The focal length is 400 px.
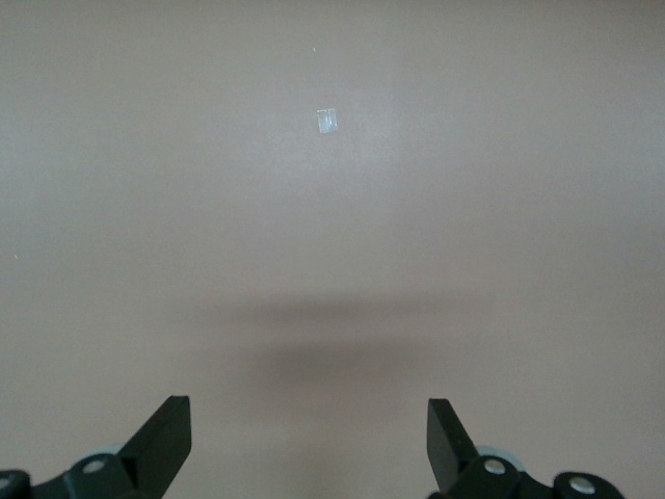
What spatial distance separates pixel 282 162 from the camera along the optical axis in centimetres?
54.8

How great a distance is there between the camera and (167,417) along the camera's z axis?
13.1cm

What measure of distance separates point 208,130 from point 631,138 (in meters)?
0.573

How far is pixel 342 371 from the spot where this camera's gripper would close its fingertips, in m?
0.443

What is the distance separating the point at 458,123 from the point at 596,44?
20.4 cm

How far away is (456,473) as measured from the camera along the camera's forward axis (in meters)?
0.115

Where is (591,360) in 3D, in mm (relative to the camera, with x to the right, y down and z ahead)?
(377, 156, 588)

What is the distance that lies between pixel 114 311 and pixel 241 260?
203 millimetres

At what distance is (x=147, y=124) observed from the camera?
0.542 m

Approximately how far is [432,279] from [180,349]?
0.381m

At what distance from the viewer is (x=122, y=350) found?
0.590 meters

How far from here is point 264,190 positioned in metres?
0.554

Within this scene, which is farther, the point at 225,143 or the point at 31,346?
the point at 31,346

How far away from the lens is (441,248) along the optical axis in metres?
0.565

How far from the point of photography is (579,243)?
1.847 feet

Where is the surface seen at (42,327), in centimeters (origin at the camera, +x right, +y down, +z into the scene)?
(-43.1, 10.9, 58.6)

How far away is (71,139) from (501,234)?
607mm

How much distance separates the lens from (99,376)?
0.596 metres

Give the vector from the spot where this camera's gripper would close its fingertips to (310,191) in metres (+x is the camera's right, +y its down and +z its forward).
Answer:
(-0.025, -0.148, 0.390)

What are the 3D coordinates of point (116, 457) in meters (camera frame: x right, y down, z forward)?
(-0.059, 0.055, 0.107)

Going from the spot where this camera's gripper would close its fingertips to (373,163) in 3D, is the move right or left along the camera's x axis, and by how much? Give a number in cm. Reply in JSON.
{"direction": "right", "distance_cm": 6.2}

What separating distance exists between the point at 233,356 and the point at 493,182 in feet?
1.456

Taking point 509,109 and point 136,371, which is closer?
point 509,109

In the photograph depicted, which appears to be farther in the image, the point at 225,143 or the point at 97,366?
the point at 97,366

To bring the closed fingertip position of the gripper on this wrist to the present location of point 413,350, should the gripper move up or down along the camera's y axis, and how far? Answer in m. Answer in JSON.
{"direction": "down", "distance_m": 0.079}
